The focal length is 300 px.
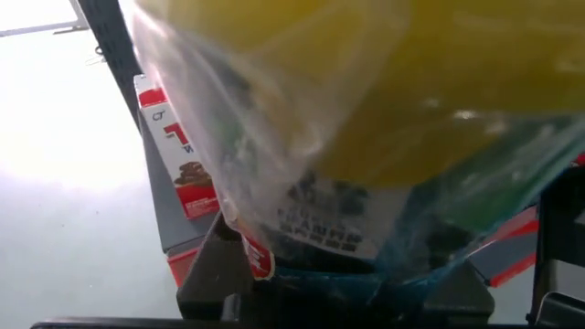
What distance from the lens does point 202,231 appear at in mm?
290

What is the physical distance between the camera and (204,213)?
0.996 ft

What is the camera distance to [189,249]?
0.277 m
